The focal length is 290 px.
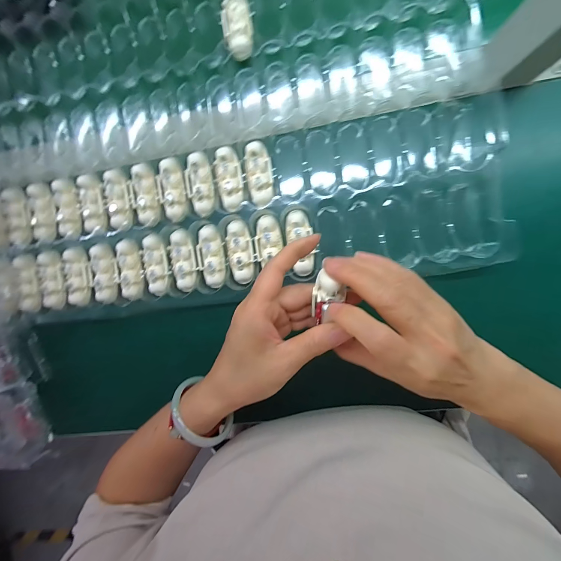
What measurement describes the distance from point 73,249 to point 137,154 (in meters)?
0.12

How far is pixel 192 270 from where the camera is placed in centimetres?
29.9

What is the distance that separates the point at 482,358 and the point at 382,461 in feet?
0.34

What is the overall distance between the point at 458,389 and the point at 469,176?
0.19 metres

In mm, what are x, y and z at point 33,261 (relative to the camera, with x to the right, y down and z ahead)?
(-276, -22, 316)

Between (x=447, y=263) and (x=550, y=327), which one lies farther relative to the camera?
(x=550, y=327)

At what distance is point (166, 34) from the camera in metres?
0.29

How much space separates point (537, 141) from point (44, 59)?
20.12 inches

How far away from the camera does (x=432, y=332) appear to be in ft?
0.60

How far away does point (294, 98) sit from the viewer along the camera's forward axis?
0.916 feet

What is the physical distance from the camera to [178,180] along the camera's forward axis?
0.959ft

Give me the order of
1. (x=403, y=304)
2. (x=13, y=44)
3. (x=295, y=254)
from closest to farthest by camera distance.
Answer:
1. (x=403, y=304)
2. (x=295, y=254)
3. (x=13, y=44)

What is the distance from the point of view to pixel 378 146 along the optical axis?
0.896 feet

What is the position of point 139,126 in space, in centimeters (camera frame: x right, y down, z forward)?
(-15.5, -16.9, 30.5)

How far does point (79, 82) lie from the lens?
0.30m

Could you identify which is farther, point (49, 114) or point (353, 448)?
point (49, 114)

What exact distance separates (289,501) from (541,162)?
0.36 metres

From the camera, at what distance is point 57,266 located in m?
0.31

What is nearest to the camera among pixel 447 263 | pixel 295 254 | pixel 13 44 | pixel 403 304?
pixel 403 304

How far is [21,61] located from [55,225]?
0.614ft

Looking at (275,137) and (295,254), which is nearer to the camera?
(295,254)

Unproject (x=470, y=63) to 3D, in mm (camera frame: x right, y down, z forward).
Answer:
(173, -199, 259)

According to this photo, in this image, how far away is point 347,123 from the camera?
0.28 m
